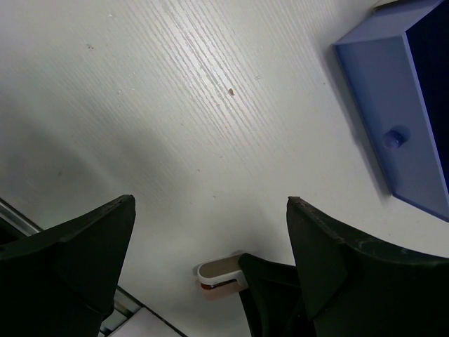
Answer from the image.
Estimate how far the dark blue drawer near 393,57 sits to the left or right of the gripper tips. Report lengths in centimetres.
Estimate: 14.7 centimetres right.

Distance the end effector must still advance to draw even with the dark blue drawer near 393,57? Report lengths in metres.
The dark blue drawer near 393,57: 0.132 metres.

